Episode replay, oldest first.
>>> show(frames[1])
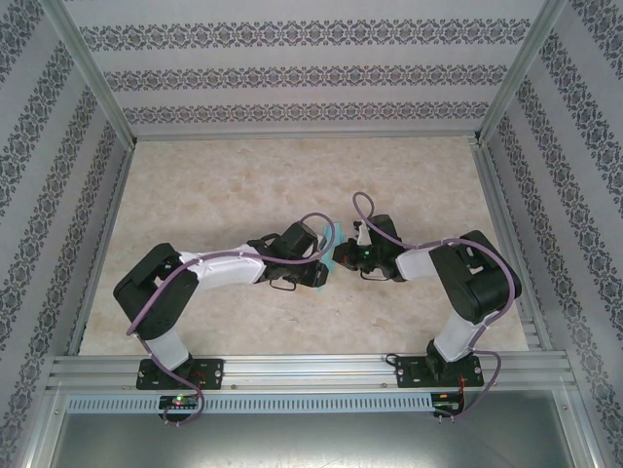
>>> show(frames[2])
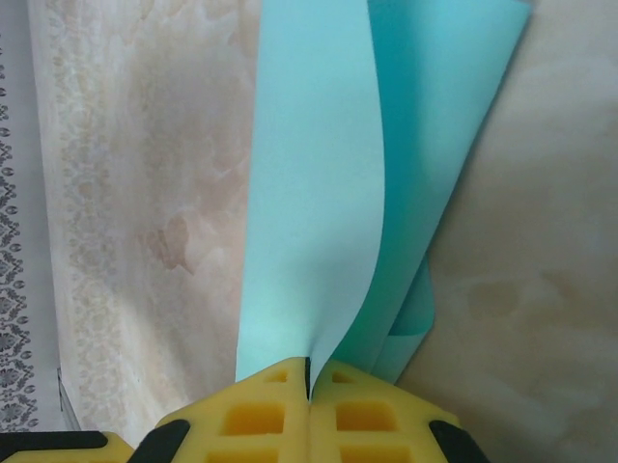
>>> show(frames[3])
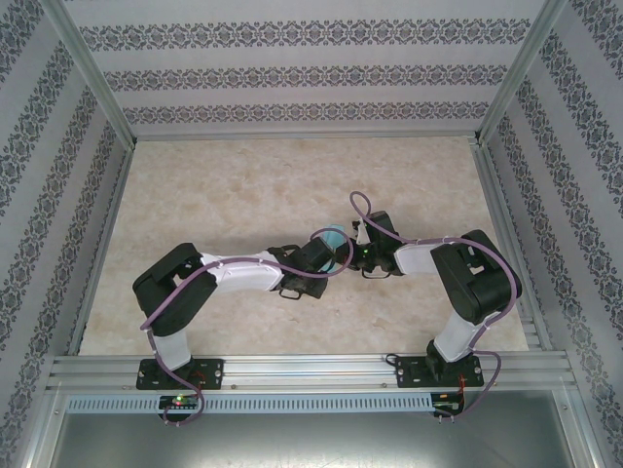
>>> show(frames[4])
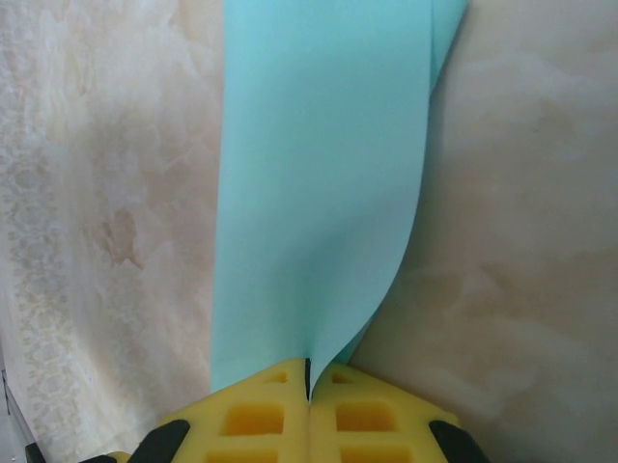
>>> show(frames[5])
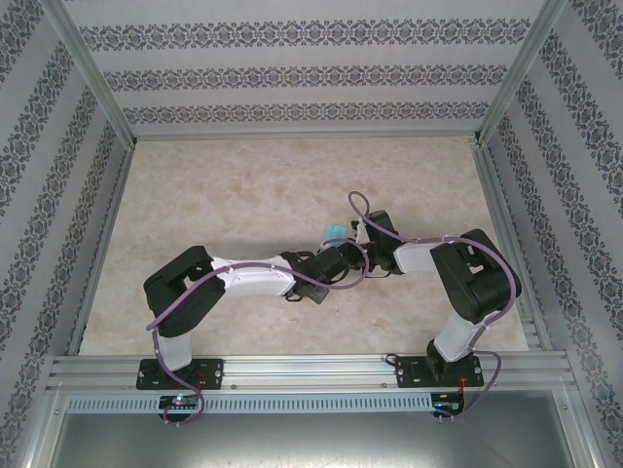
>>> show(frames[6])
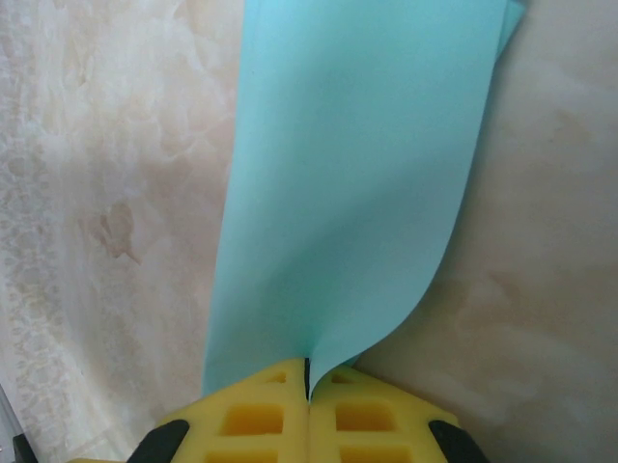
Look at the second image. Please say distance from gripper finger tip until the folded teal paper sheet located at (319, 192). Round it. 2 in.
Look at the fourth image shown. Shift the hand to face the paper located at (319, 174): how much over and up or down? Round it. Right 0 in, then up 2 in.
